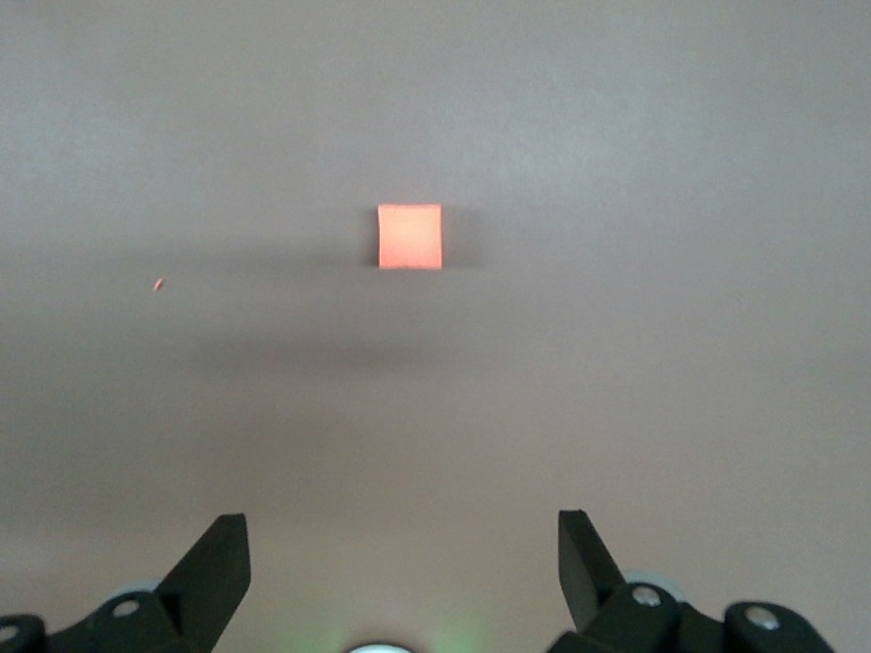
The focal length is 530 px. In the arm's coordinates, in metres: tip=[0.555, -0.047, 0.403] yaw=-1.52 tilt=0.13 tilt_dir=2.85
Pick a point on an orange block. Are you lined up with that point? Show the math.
Orange block: pixel (410, 227)
Going straight down, the gripper lands at: (441, 290)
Gap right in the image ≈ -0.029 m
Gap up in the image ≈ 0.072 m
Image right, in the arm's axes = (cos(yaw), sin(yaw)) = (cos(-1.52), sin(-1.52)) = (0.051, -0.999)
Image up, in the arm's axes = (-sin(yaw), cos(yaw)) = (0.999, 0.051)
Move = gap right × image right + gap up × image up = -0.029 × (0.051, -0.999) + 0.072 × (0.999, 0.051) = (0.070, 0.033) m
New position = tip + move = (0.555, -0.047) + (0.070, 0.033) = (0.625, -0.014) m
Length of the move = √(0.070² + 0.033²) = 0.077 m
Lined up (within 0.02 m)? 0.077 ≥ 0.02, so no
